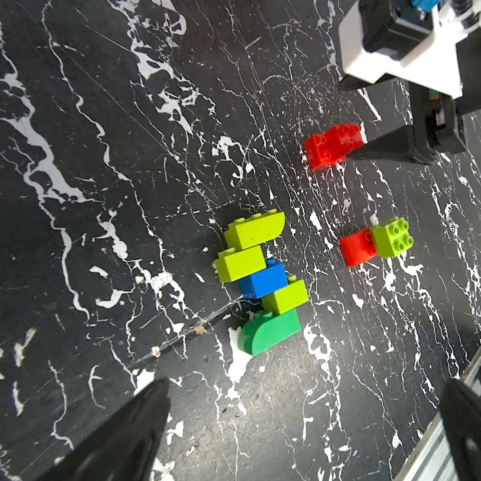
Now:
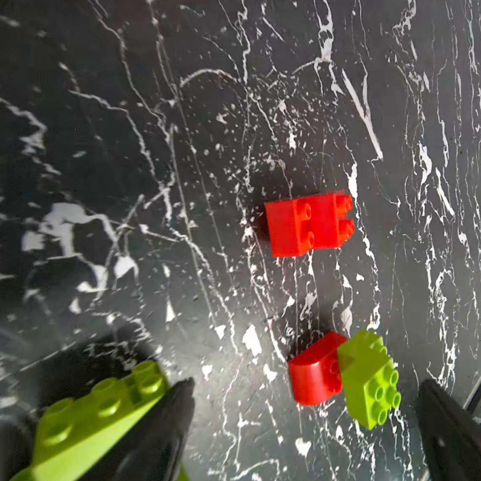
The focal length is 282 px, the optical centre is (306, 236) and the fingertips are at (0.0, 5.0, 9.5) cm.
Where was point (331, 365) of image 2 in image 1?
[366, 235]
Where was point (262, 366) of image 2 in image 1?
[323, 238]
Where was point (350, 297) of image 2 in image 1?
[374, 207]
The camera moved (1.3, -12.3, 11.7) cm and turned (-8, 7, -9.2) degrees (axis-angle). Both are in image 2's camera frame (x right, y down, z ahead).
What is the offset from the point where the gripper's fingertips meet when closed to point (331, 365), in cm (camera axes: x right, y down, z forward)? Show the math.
Match in image 1: (366, 235)
Lens distortion: small
Corrected for the turn = (366, 235) rotated by (8, -7, 9.2) degrees = (334, 203)
Parallax in y = 203 − 365 = -162 px
Pixels from centre = 203 − 236 = -33 px
Depth = (focal length × move down − pixels from centre × move ahead) ÷ parallax = (282 × (-12.3) − (-33) × 11.7) ÷ (-162) = (-3468.6 − (-386.1)) ÷ (-162) = -3082.5 ÷ (-162) = 19.0 cm
Right of the camera ≈ 1.6 cm
Down from the camera ≈ 8.1 cm
Offset = (right, down, depth) − fingertips = (1.6, 8.1, 19.0) − (0.0, 5.0, 9.5) = (1.6, 3.1, 9.5) cm
If I closed now, would that point be between the fingertips? no
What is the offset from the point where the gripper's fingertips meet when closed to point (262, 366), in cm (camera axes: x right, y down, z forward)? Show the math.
Match in image 1: (323, 238)
Lens distortion: small
Corrected for the turn = (323, 238) rotated by (8, -7, 9.2) degrees = (291, 198)
Parallax in y = 198 − 366 = -168 px
Pixels from centre = 198 − 236 = -38 px
Depth = (focal length × move down − pixels from centre × move ahead) ÷ parallax = (282 × (-12.3) − (-38) × 11.7) ÷ (-168) = (-3468.6 − (-444.6)) ÷ (-168) = -3024 ÷ (-168) = 18.0 cm
Right of the camera ≈ -2.8 cm
Down from the camera ≈ 7.8 cm
Offset = (right, down, depth) − fingertips = (-2.8, 7.8, 18.0) − (0.0, 5.0, 9.5) = (-2.8, 2.8, 8.5) cm
If I closed now, would that point be between the fingertips? no
